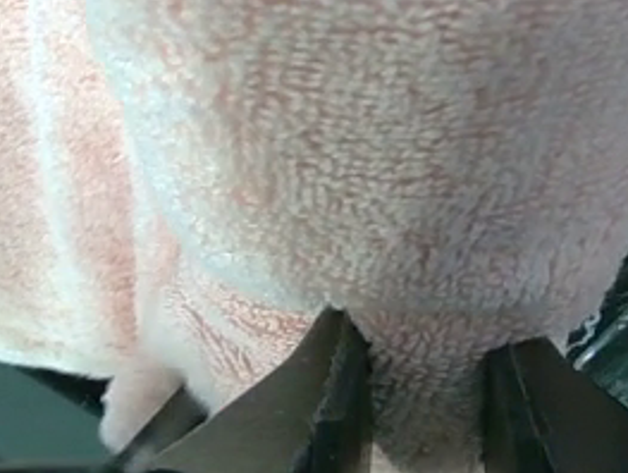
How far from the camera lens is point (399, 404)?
0.14m

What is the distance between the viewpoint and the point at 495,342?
0.415 ft

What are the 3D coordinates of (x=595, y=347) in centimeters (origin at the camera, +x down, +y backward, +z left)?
(2.4, -19.5, -6.0)

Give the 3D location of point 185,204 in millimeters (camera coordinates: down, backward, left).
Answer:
(-4, -127, 17)

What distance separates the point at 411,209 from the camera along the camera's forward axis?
11.3 centimetres

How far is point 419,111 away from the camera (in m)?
0.10

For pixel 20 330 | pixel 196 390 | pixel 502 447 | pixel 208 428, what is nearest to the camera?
pixel 208 428

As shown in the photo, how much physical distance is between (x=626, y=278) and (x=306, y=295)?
0.271 feet

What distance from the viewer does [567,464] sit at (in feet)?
0.26

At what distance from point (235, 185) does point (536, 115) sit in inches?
1.50

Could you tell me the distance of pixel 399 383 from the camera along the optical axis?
0.13 m

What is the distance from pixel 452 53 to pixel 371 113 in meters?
0.01

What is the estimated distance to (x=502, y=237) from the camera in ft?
0.38

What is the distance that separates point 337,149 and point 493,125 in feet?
0.06

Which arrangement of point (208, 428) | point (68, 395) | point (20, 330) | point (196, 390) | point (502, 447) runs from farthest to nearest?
point (68, 395)
point (20, 330)
point (196, 390)
point (502, 447)
point (208, 428)

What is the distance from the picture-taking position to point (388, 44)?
98 millimetres

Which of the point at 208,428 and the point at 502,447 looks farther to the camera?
the point at 502,447

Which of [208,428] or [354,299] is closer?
[208,428]

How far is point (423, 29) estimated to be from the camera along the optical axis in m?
0.10

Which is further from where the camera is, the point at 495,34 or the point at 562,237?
the point at 562,237

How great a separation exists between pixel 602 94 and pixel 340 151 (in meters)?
0.03

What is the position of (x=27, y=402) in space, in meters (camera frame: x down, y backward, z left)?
(0.049, -0.292, 0.083)

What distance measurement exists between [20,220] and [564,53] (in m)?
0.15
